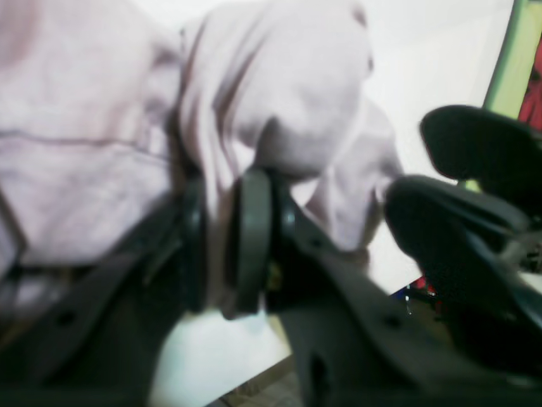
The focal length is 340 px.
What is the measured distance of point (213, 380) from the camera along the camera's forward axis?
215 mm

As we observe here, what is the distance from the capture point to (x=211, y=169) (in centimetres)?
10.8

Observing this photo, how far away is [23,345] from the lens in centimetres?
5.1

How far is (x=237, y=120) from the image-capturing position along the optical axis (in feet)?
0.356

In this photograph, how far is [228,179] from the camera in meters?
0.110

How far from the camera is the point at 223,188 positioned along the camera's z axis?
0.109 metres
